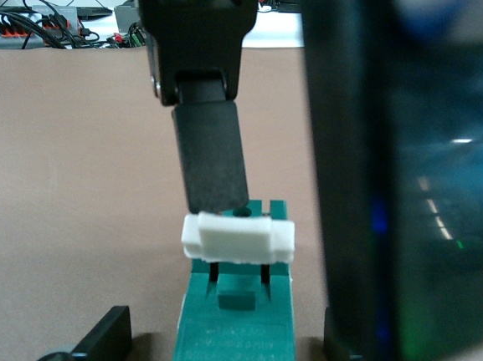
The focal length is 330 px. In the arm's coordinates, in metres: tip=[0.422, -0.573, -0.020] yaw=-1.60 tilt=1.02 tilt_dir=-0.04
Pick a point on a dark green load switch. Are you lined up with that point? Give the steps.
Dark green load switch: pixel (233, 333)
Where the gripper would land if lowered vertically: (228, 326)
Offset right in the picture ~ 0.005 m
Offset up in the picture ~ -0.028 m
Picture right, in the arm's axes = (cos(yaw), sin(yaw)) = (cos(-1.60), sin(-1.60)) = (-0.029, -1.000)
Picture up, in the arm's axes = (-sin(yaw), cos(yaw)) = (1.000, -0.029)
Move = offset right * picture right + offset up * picture up = 0.005 * (-0.029, -1.000) + (-0.028) * (1.000, -0.029) = (-0.028, -0.004) m
Goal = tip + move = (0.422, -0.573) + (-0.028, -0.004) = (0.394, -0.577) m
Distance to move = sqrt((-0.028)**2 + (-0.004)**2) = 0.028 m
Lined up (within 0.02 m)? 0.028 >= 0.02, so no
